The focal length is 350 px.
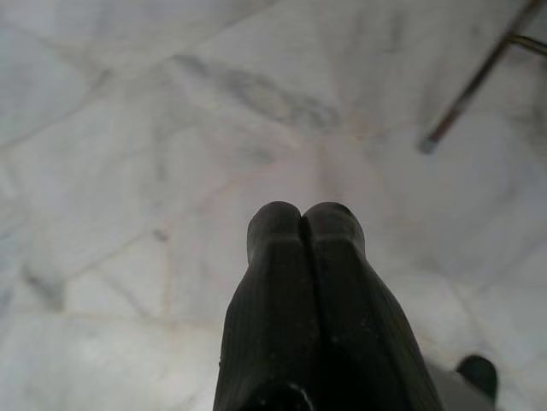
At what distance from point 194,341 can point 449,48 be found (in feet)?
2.76

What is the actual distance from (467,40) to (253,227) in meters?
0.93

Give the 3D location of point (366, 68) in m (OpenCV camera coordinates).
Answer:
(0.197, -0.297, 0.746)

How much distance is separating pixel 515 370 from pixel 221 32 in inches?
34.93

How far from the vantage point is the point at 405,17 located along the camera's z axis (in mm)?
808

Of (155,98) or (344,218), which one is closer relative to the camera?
(344,218)

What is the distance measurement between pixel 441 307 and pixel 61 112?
2.935ft

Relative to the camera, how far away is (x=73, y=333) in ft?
2.04

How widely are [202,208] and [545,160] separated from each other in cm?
72.2

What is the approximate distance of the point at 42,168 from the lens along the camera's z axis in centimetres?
74.9

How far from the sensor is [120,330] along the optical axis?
62.0 cm

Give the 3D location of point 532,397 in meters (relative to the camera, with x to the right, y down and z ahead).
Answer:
(0.431, 0.324, 0.575)

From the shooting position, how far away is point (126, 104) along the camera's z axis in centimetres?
76.3

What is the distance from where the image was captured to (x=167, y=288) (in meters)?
0.63

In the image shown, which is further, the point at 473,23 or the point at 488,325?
the point at 473,23

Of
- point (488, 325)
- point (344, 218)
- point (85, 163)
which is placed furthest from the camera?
point (85, 163)

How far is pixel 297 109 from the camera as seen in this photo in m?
0.69

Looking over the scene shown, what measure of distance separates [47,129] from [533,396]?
1093 millimetres

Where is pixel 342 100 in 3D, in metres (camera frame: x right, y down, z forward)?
(0.137, -0.214, 0.705)

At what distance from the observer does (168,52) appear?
78.2cm

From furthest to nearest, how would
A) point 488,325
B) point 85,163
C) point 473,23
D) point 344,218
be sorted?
point 473,23 → point 85,163 → point 488,325 → point 344,218

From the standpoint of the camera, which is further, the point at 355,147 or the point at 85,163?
the point at 85,163

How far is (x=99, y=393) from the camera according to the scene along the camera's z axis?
603 mm
